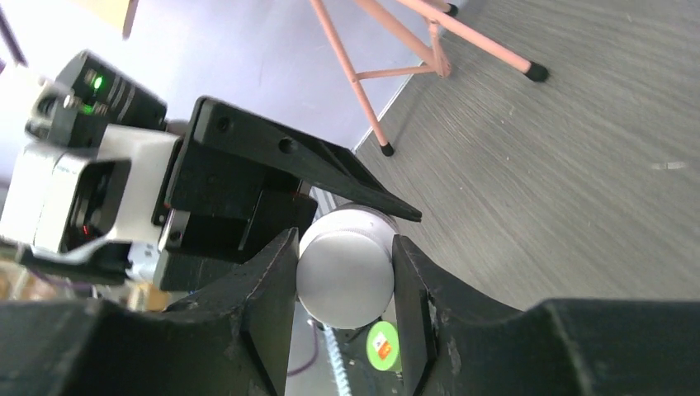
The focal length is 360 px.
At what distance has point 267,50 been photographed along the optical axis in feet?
2.141

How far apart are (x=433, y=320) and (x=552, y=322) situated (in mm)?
39

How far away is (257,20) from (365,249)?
23.89 inches

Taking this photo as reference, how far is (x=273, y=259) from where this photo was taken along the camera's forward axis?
0.109 m

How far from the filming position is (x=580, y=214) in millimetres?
359

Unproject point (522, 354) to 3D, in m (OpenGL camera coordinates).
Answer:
(0.021, -0.019, -0.043)

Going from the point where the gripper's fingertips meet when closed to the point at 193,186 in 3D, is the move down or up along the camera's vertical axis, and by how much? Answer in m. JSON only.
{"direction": "up", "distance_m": 0.023}

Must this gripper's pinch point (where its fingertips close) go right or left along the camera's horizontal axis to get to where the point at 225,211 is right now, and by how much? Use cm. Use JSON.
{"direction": "left", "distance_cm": 6.9}

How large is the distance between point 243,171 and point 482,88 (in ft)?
1.396

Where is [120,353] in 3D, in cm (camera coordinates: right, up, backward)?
(-2.5, -1.7, -3.8)

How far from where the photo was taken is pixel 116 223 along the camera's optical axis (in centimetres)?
17.8

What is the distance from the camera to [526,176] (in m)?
0.419

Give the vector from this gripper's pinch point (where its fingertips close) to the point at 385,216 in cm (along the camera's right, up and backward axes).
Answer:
(2.0, 0.8, -3.2)

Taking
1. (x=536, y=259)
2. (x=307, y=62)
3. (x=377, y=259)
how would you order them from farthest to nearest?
(x=307, y=62)
(x=536, y=259)
(x=377, y=259)

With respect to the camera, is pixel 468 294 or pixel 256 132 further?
pixel 256 132

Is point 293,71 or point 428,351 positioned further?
point 293,71

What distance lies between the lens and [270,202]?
22.1 centimetres

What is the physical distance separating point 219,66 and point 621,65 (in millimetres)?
602

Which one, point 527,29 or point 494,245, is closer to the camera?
point 494,245

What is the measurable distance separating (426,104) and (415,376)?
1.850 ft

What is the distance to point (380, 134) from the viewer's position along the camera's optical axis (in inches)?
24.05

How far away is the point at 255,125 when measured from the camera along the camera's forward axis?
180mm

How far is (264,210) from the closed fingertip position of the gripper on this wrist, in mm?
87

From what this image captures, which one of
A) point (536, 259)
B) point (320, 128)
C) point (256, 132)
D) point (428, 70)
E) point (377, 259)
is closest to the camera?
point (377, 259)

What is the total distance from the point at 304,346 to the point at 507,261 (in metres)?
0.423

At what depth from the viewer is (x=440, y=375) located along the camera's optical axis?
0.069 meters

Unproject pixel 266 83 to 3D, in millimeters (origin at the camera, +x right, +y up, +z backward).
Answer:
(-167, 224, -690)
